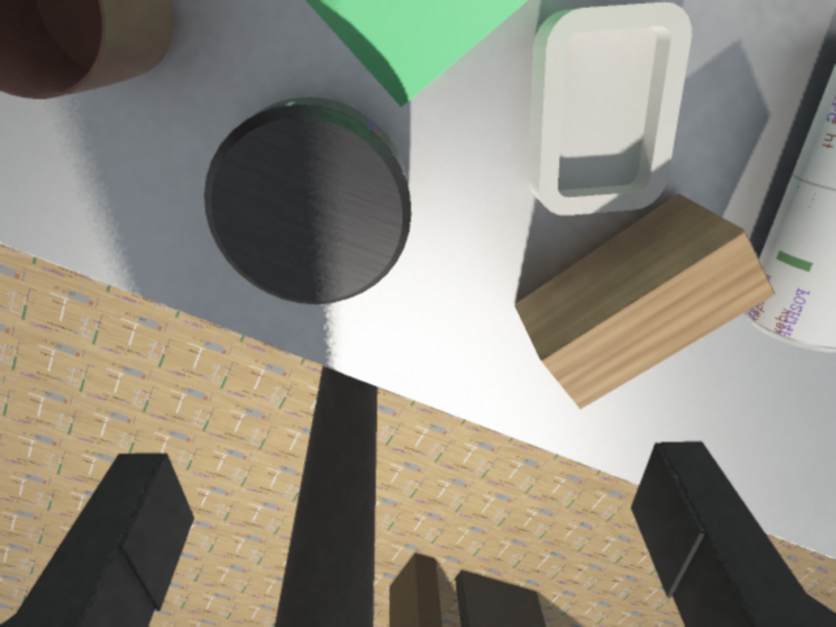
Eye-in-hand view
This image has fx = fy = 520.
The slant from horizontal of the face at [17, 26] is 88°.
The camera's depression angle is 61°.
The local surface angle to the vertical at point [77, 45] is 90°.
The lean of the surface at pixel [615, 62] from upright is 90°.
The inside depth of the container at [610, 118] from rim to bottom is 0.5 inches.
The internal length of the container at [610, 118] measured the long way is 2.5 inches.
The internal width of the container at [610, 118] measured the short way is 1.6 inches.
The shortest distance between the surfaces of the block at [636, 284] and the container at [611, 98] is 0.6 inches.
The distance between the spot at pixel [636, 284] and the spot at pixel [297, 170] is 5.9 inches.
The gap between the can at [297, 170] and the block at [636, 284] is 2.9 inches.
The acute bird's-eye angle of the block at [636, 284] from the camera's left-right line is 38°.
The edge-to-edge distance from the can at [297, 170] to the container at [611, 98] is 2.2 inches.
